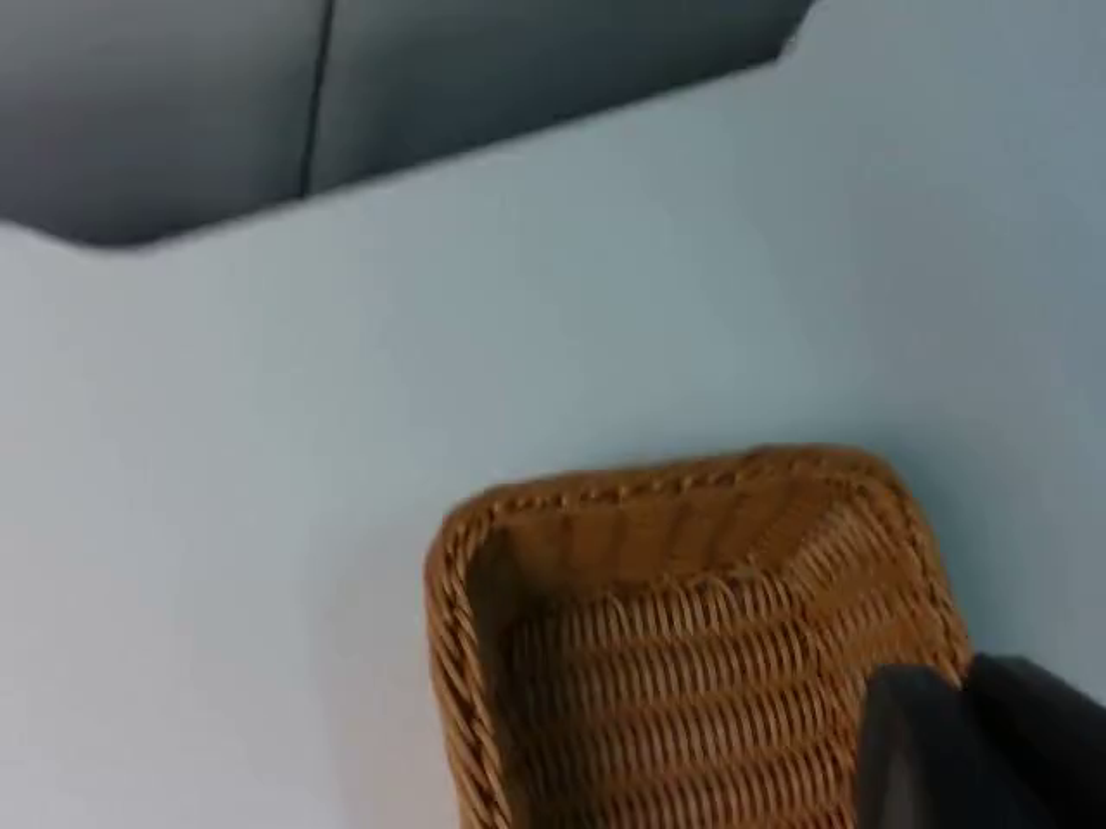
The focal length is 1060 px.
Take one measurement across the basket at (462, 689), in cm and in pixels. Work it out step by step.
Actual span ≈ 19.9 cm
Opposite edges: (427, 637), (966, 637)
Apparent span = 966 - 427 = 539 px
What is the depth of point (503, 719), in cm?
38.0
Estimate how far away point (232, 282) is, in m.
0.41
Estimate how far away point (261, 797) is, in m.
0.36
